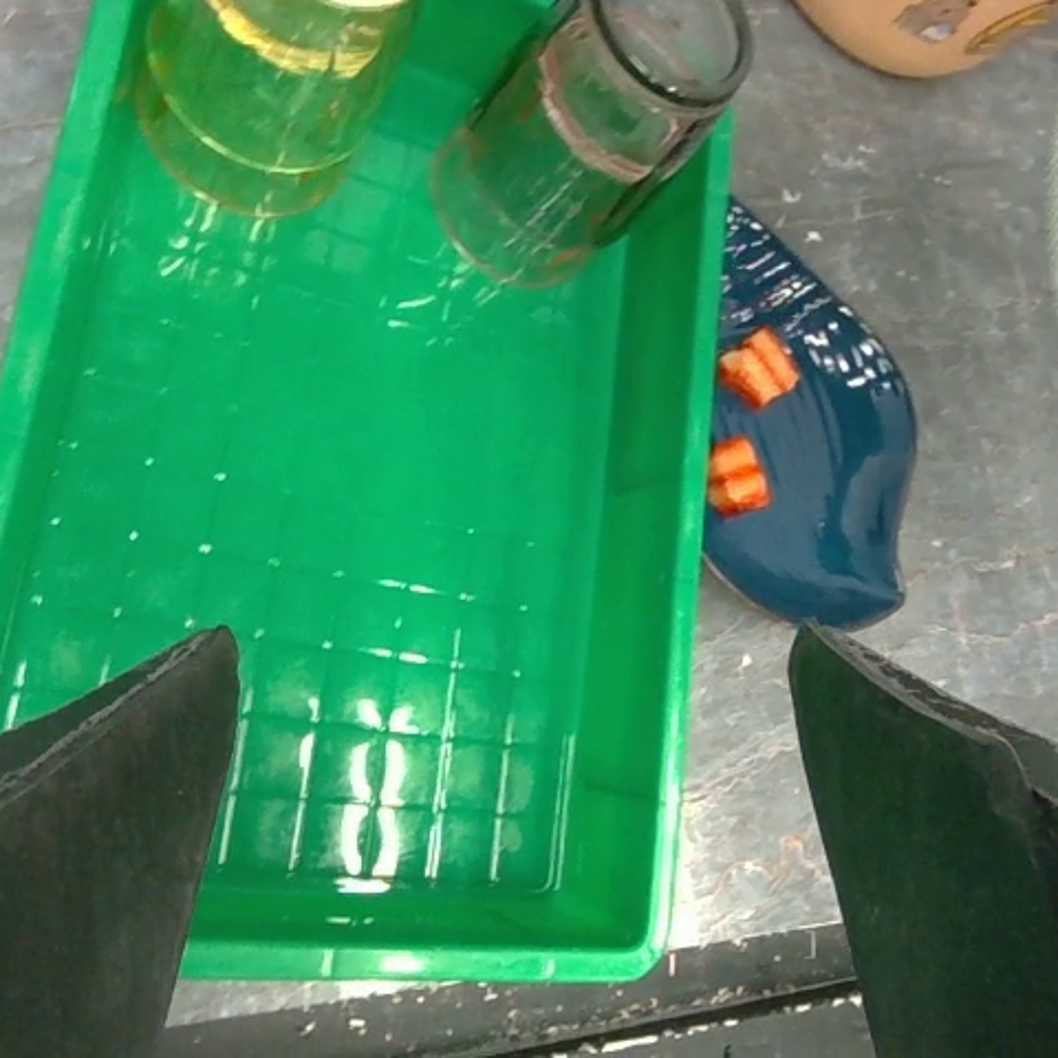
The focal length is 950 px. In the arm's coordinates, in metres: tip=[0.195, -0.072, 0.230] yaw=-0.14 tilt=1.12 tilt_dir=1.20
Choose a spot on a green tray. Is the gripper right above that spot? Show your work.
Green tray: at (347, 452)
Where the gripper would land: (259, 687)
Error right in the picture ≈ 0.028 m
Error up in the picture ≈ 0.092 m
Picture right, in the arm's axes = (cos(yaw), sin(yaw)) = (cos(-0.14), sin(-0.14)) = (0.990, -0.140)
Picture up, in the arm's axes = (-sin(yaw), cos(yaw)) = (0.140, 0.990)
Move = error right × picture right + error up × picture up = 0.028 × (0.990, -0.140) + 0.092 × (0.140, 0.990) = (0.041, 0.087) m
New position = tip + move = (0.195, -0.072) + (0.041, 0.087) = (0.236, 0.015) m
Distance to move = √(0.041² + 0.087²) = 0.096 m
Lined up (within 0.02 m)? 0.096 ≥ 0.02, so no
